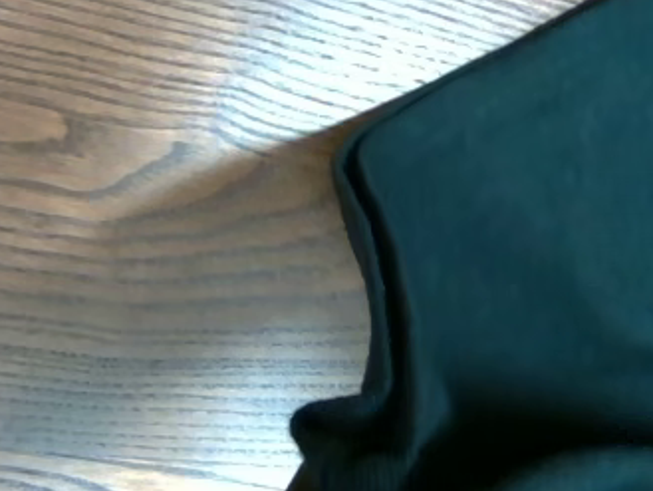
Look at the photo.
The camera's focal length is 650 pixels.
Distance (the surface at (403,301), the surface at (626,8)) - 14 cm
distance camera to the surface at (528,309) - 25 cm
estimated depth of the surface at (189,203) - 23 cm
